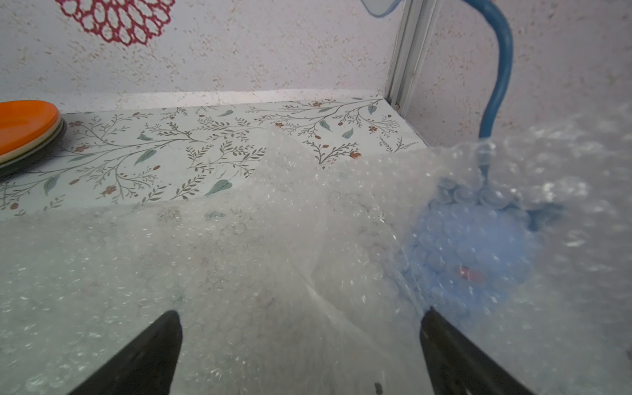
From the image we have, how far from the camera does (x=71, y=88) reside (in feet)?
1.229

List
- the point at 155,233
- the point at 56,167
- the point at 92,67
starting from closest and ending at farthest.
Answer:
the point at 155,233 → the point at 56,167 → the point at 92,67

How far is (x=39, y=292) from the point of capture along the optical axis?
6.91 inches

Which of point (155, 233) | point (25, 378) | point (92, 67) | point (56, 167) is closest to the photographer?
point (25, 378)

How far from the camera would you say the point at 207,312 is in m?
0.176

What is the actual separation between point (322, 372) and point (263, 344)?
42 millimetres

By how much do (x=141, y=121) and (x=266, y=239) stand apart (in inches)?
11.42

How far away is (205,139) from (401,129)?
286 mm

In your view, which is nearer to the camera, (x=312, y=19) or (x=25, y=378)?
(x=25, y=378)

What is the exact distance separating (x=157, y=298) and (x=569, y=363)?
287 millimetres

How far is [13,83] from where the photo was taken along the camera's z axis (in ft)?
1.159

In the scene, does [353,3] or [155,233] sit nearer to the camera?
[155,233]

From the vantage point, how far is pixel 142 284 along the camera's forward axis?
185 millimetres

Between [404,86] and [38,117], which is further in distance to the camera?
[404,86]

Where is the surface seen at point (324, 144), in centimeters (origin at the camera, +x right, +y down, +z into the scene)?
(1.1, -7.0, 33.7)

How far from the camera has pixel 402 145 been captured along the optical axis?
1.124ft

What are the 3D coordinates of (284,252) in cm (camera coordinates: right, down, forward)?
(-2.9, 4.4, 21.5)

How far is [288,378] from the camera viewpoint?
15.4 centimetres

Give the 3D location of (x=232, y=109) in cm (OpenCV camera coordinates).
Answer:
(-13.8, -13.5, 38.8)

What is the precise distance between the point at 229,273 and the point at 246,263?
1.5 cm

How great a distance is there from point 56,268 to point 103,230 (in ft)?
0.132

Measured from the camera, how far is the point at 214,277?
194 mm

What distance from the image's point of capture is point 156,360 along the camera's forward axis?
3.12 inches
